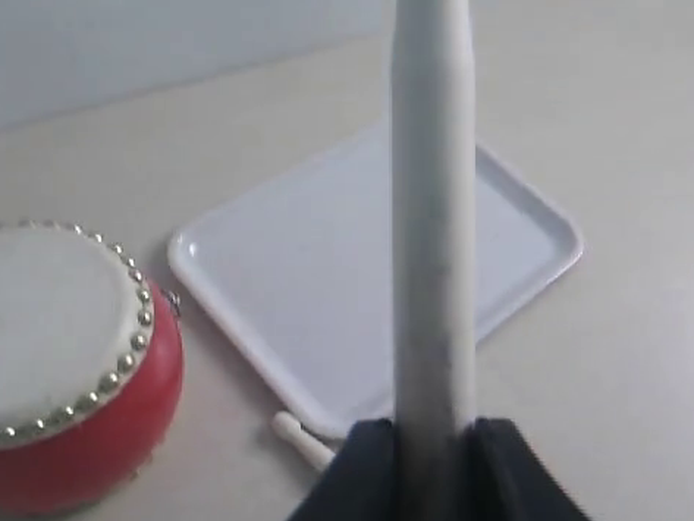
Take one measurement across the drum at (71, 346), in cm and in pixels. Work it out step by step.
True size ≈ 14.5 cm
Endpoints: (71, 225), (71, 508)
Apparent size = 508 − 225 = 283 px
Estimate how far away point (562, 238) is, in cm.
55.7
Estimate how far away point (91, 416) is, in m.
0.334
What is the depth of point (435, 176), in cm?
10.5
